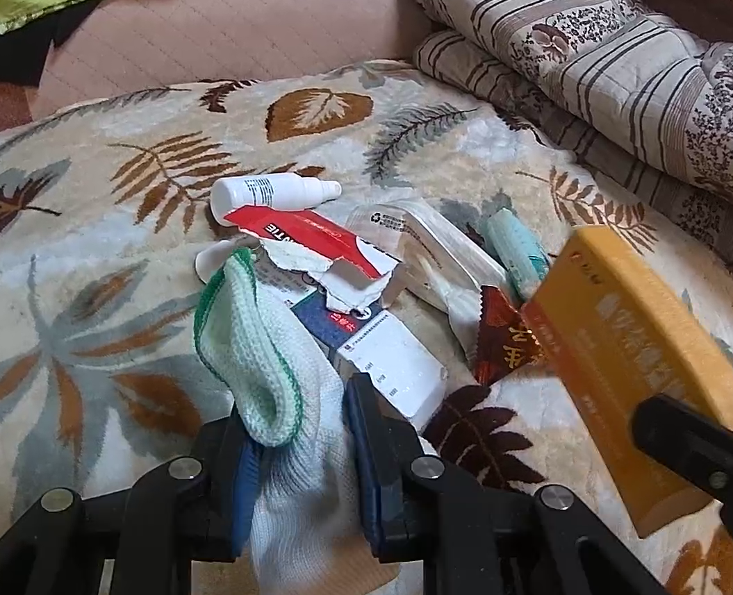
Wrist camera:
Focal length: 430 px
Which is closer: point <67, 35>, point <627, 473>? point <627, 473>
what depth is point <351, 362> at
(in centimeters) 16.8 centimetres
Based on this photo, what's the distance between point <67, 35> and point <206, 48>? (in centimeters) 18.0 centimetres
Can you tell me which is farther away, point <306, 426> or point <206, 48>? point <206, 48>
what is distance of point <293, 334> to the camera
(in centimeters) 10.1 centimetres
How far from the camera would you say point <563, 74> is? (in centimeters) 42.0 centimetres
